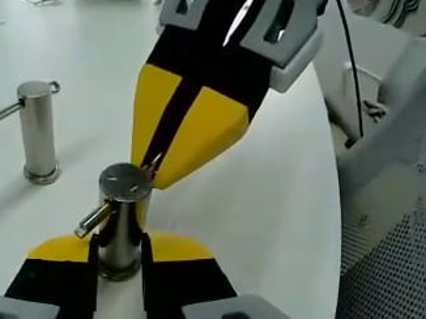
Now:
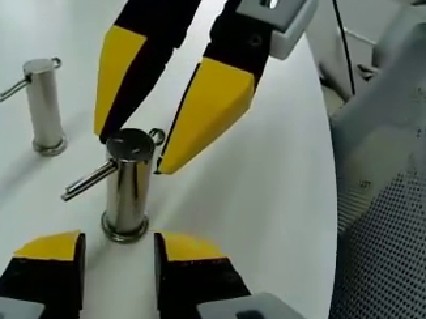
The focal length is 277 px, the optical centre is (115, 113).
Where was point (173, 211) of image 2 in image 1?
hidden
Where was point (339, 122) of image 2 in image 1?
[346, 162]
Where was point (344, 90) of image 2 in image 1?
[350, 128]
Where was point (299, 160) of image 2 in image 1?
[304, 203]
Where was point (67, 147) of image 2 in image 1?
[59, 176]
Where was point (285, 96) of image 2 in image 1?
[293, 134]
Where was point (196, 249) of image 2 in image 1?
on the gripper
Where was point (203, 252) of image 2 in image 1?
on the gripper
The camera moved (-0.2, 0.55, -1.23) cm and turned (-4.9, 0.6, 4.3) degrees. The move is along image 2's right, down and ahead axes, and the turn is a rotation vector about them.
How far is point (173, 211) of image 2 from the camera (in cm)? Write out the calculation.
Same point in image 1: hidden, so can't triangulate
Depth by eye: about 15.7 cm
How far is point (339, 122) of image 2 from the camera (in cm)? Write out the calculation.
Same point in image 1: (346, 162)
Lens distortion: too large to triangulate
Depth by eye: about 22.2 cm
